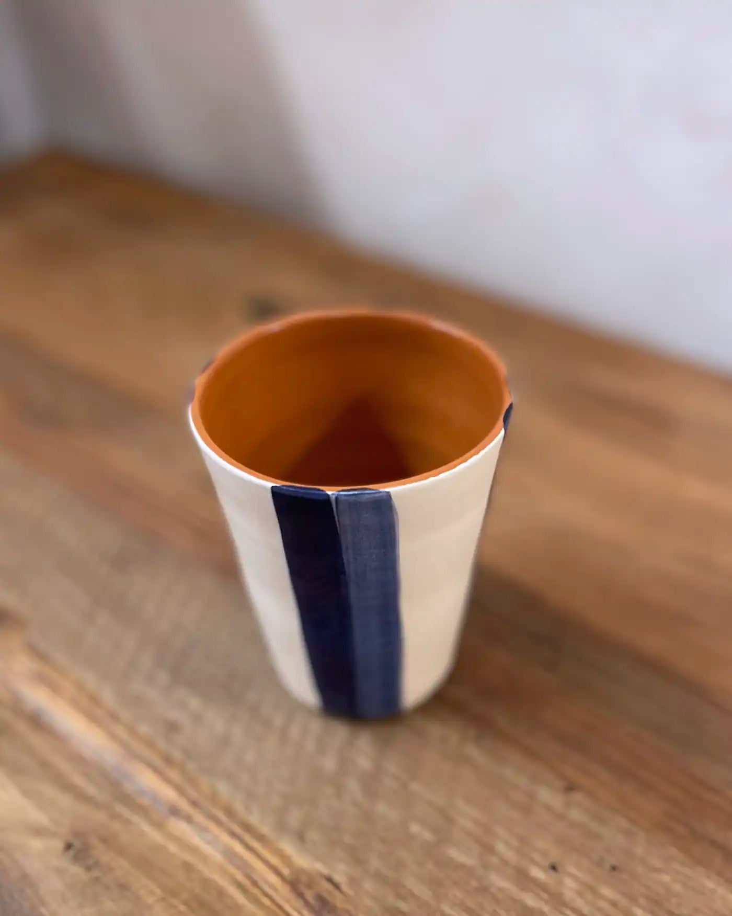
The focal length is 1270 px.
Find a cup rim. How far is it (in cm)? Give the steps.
Position in the image: (332, 315)
Edge pixels: (195, 389), (508, 387)
Size in pixels = √((508 − 195)² + (389 − 387)²) = 313 px
Actual size ≈ 8.7 cm
Distance from the camera = focal length × actual size / size in pixels = 1270 × 8.7 / 313 = 35.3 cm
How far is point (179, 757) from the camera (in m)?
0.365
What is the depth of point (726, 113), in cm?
47.5
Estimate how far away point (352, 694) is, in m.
0.365
